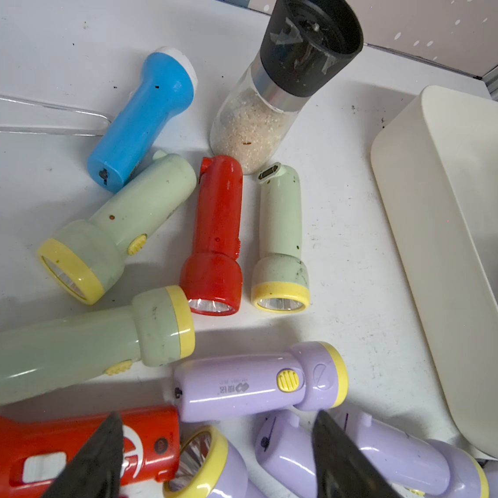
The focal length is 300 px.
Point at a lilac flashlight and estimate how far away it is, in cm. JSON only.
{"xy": [239, 385], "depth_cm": 18.7}
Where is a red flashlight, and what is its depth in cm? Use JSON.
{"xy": [210, 276], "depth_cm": 19.9}
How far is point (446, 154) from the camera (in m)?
0.435
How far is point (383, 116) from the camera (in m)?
0.407
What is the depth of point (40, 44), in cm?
24.8
